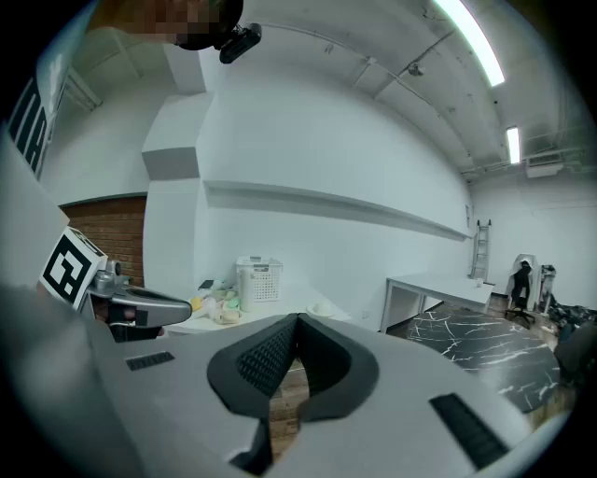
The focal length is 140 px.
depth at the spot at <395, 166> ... 127.9 cm
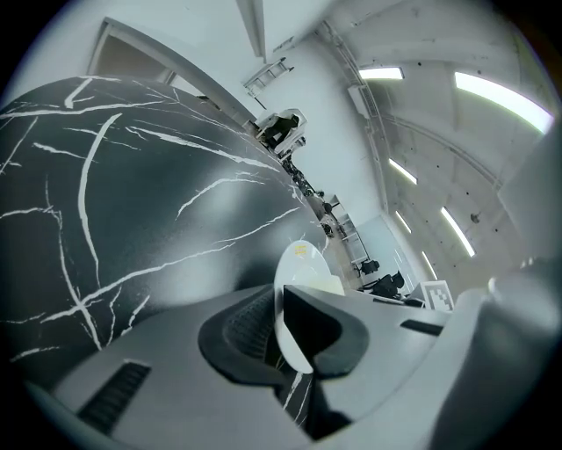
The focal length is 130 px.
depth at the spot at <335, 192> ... 548.6 cm
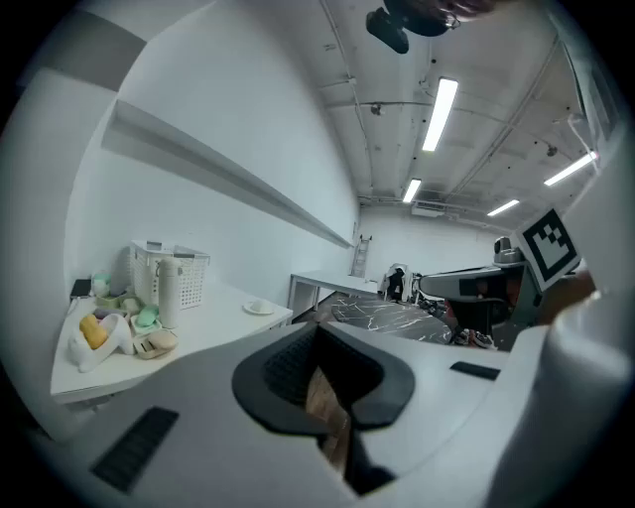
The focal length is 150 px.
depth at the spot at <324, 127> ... 169.0 cm
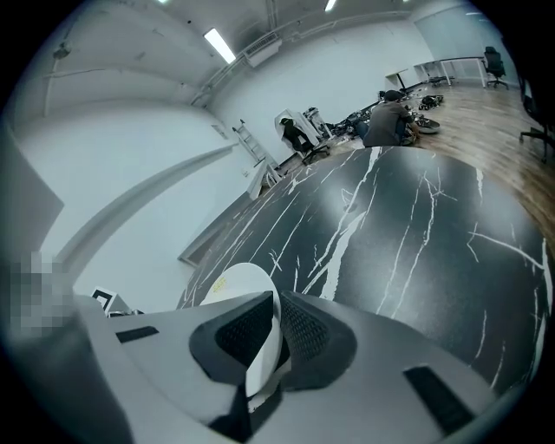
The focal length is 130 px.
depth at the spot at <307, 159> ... 268.9 cm
